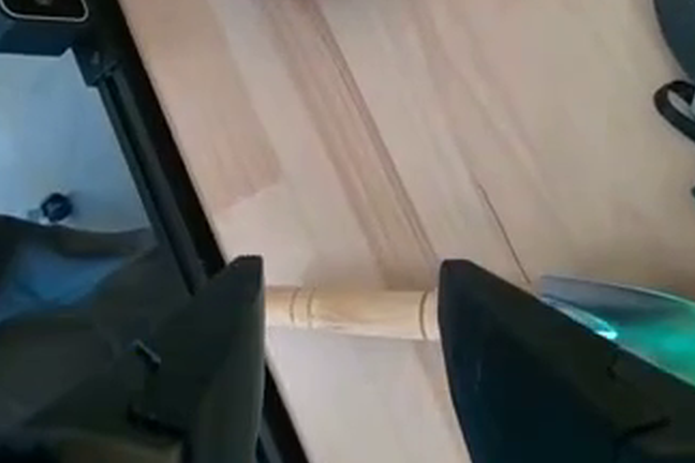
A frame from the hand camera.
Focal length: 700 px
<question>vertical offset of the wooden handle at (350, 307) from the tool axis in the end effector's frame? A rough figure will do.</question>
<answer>The gripper should go 3 in down.</answer>
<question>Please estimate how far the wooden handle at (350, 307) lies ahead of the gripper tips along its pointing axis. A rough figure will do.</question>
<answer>I'd say 5 in.</answer>
